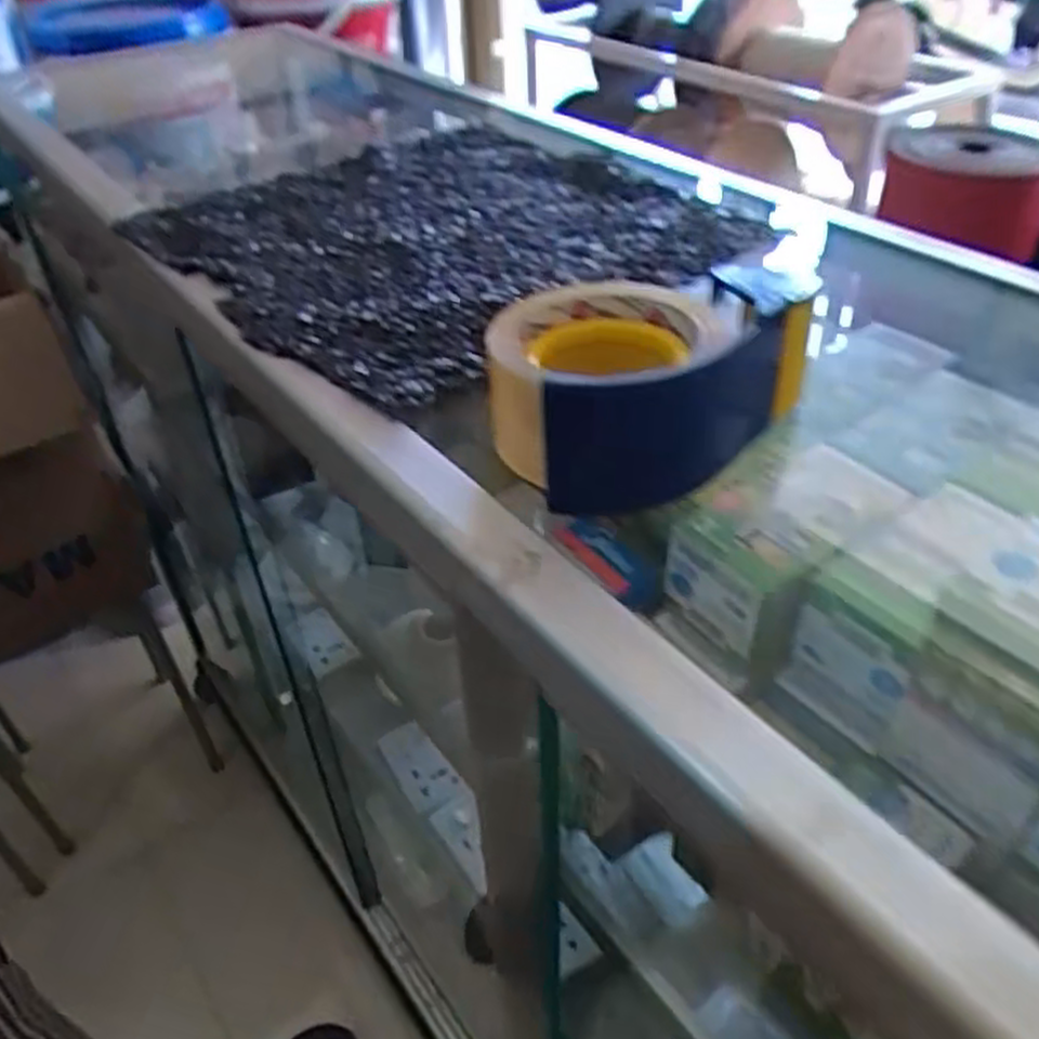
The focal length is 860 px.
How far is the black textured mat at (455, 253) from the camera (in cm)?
56.4
